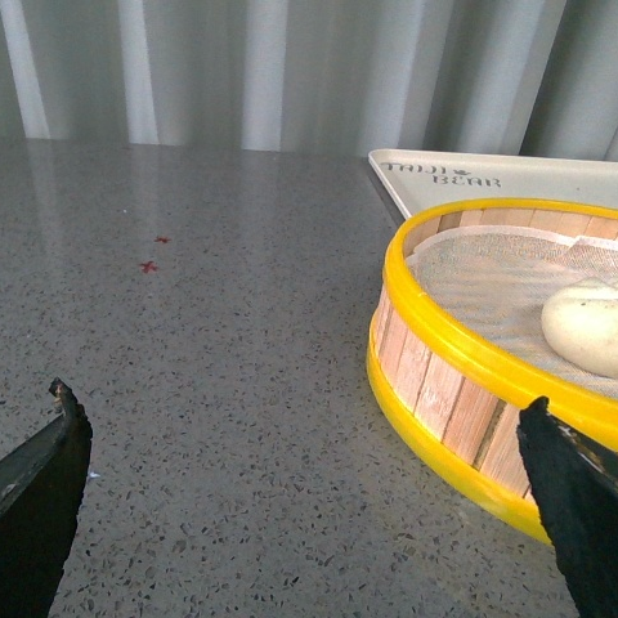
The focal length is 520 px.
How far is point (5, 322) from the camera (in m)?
0.311
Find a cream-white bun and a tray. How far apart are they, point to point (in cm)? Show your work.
Cream-white bun: at (605, 327), depth ~ 23.6 cm
Tray: at (422, 179), depth ~ 60.2 cm
Offset across the image ~ 17.0 cm
Depth offset = 60.2 - 23.6 = 36.6 cm
Distance = sqrt(offset across the image**2 + depth offset**2) = sqrt(17.0**2 + 36.6**2) = 40.4 cm
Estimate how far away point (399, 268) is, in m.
0.243
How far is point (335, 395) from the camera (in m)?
0.265
